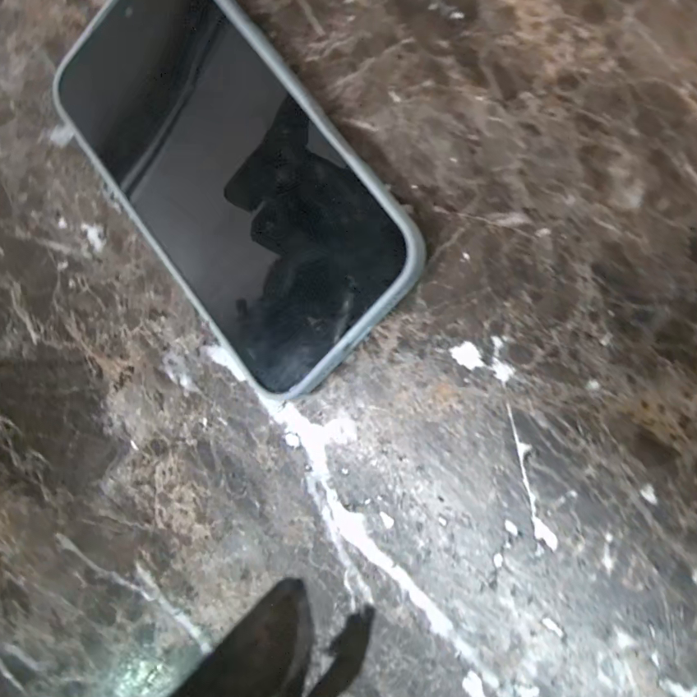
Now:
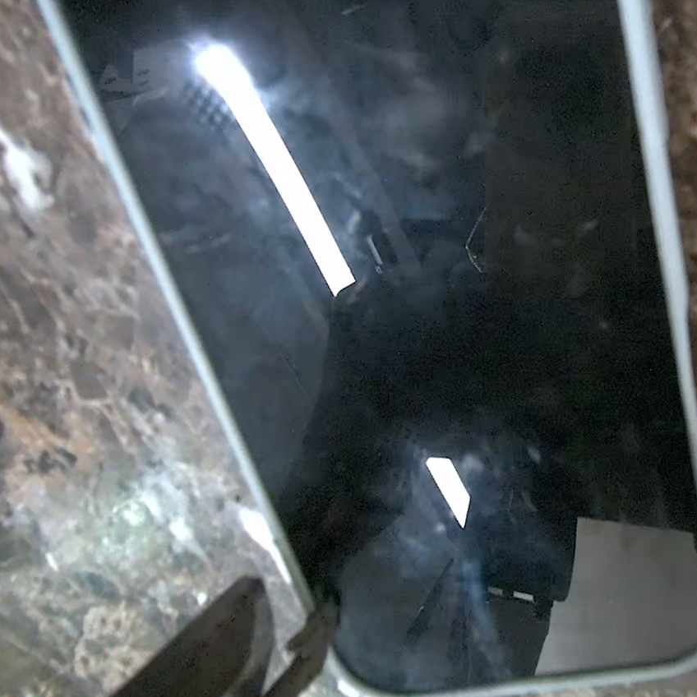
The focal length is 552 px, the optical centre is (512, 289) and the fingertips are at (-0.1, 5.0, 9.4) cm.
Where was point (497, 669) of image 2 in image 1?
[330, 338]
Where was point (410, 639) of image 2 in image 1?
[287, 347]
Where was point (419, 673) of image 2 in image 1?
[297, 366]
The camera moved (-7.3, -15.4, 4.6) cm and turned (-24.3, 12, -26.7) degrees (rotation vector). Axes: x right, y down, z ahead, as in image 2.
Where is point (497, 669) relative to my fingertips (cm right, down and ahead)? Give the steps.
Match in image 1: (330, 338)
Lens distortion: small
Corrected for the turn = (330, 338) rotated by (24.3, -12, 26.7) degrees = (225, -43)
Shift in y = -43 - 669 = -712 px
Pixels from centre = -43 - 289 = -332 px
Depth = (focal length * move down - pixels from centre * move ahead) / shift = (552 * (-15.4) - (-332) * 4.6) / (-712) = (-8500.8 - (-1527.2)) / (-712) = -6973.6 / (-712) = 9.8 cm
Right of the camera ~ -0.3 cm
Down from the camera ~ 6.3 cm
Offset = (right, down, depth) - fingertips = (-0.3, 6.3, 9.8) - (-0.1, 5.0, 9.4) = (-0.2, 1.3, 0.4) cm
If I closed now, would that point be between the fingertips? maybe
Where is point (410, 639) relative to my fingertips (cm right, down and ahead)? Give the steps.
Match in image 1: (287, 347)
Lens distortion: small
Corrected for the turn = (287, 347) rotated by (24.3, -12, 26.7) degrees = (168, -61)
Shift in y = -61 - 639 = -700 px
Pixels from centre = -61 - 289 = -350 px
Depth = (focal length * move down - pixels from centre * move ahead) / shift = (552 * (-15.4) - (-350) * 4.6) / (-700) = (-8500.8 - (-1610)) / (-700) = -6890.8 / (-700) = 9.8 cm
Right of the camera ~ -1.8 cm
Down from the camera ~ 5.8 cm
Offset = (right, down, depth) - fingertips = (-1.8, 5.8, 9.8) - (-0.1, 5.0, 9.4) = (-1.7, 0.8, 0.4) cm
If I closed now, would that point be between the fingertips? yes
